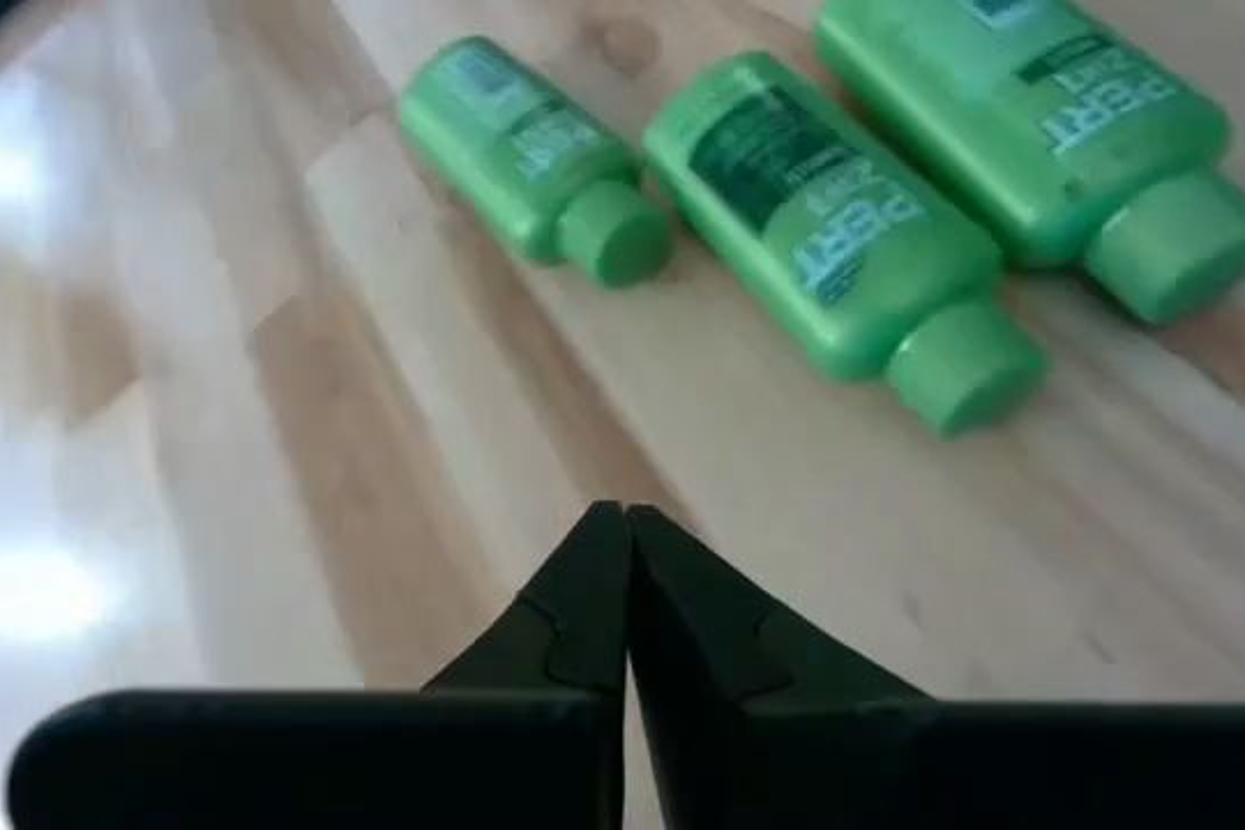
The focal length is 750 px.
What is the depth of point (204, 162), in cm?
30.0
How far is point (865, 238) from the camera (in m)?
0.137
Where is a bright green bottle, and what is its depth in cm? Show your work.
Pixel: (536, 162)
Edge pixels: (493, 230), (584, 111)
Span in pixels = √((584 − 493)² + (230 − 111)²) = 150 px
Real span ≈ 3.7 cm
Depth = focal length × real span / span in pixels = 750 × 3.7 / 150 = 18.5 cm
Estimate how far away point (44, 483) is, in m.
0.263
